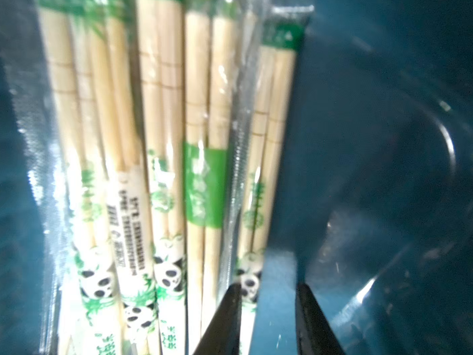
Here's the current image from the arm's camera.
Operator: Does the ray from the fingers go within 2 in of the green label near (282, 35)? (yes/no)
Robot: No.
